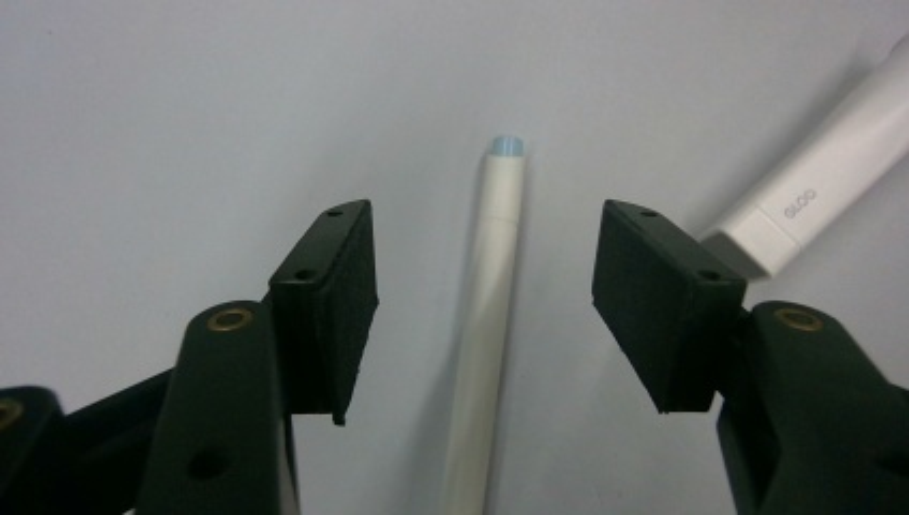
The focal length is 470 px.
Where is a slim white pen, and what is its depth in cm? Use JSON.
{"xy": [487, 322], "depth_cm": 14.3}
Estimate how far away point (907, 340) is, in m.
0.138
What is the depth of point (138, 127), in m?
0.177
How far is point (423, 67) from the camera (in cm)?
17.0
